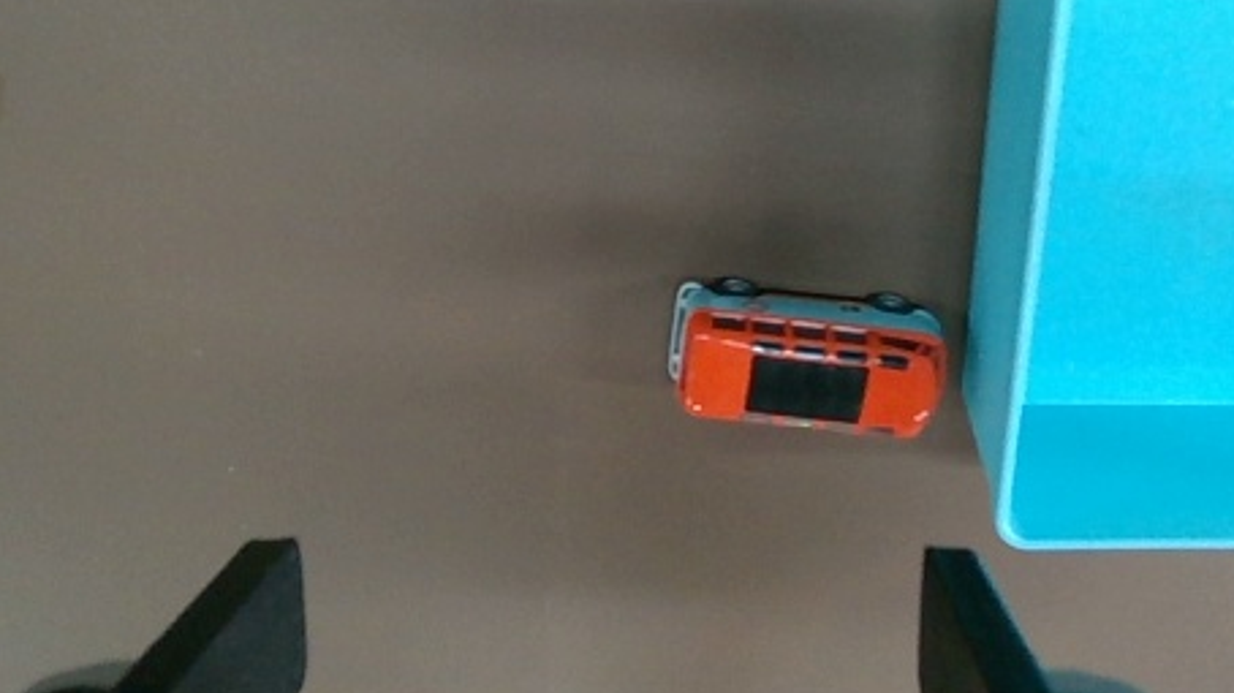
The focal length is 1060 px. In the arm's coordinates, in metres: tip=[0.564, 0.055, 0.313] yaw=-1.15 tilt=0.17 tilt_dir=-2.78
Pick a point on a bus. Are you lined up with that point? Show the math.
Bus: pixel (811, 365)
Where the gripper would land: (666, 123)
Error right in the image ≈ 0.059 m
Error up in the image ≈ -0.084 m
Image right, in the arm's axes = (cos(yaw), sin(yaw)) = (cos(-1.15), sin(-1.15)) = (0.408, -0.913)
Image up, in the arm's axes = (-sin(yaw), cos(yaw)) = (0.913, 0.408)
Move = error right × image right + error up × image up = 0.059 × (0.408, -0.913) + (-0.084) × (0.913, 0.408) = (-0.053, -0.088) m
Target = tip + move = (0.564, 0.055) + (-0.053, -0.088) = (0.511, -0.033) m
Length of the move = √((-0.053)² + (-0.088)²) = 0.103 m
Lined up (within 0.02 m)? 0.103 ≥ 0.02, so no
